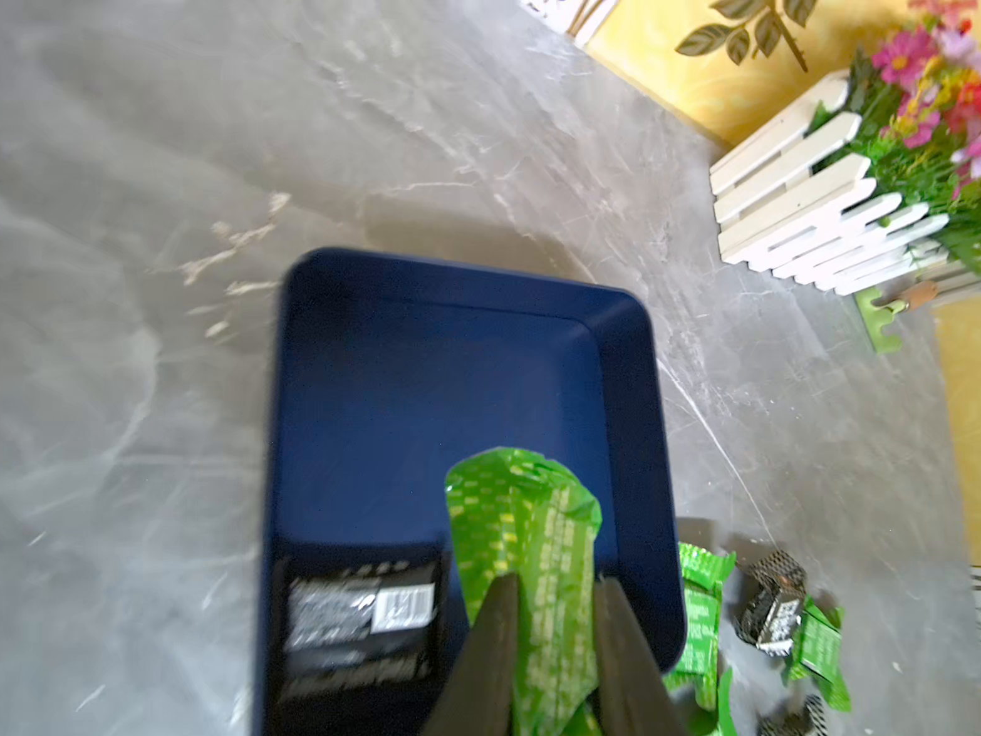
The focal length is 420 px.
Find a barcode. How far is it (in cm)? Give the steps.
Pixel: (403, 606)
Opposite edges: (373, 610), (433, 606)
Span in the image = √((433 − 373)² + (610 − 606)²) = 60 px
Physical span ≈ 2.6 cm
Depth = focal length × physical span / span in the image = 420 × 2.6 / 60 = 18.2 cm
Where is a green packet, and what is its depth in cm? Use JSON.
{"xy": [813, 659], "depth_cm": 31.2}
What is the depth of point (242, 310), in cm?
20.0
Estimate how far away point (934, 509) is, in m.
0.471
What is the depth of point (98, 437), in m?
0.168
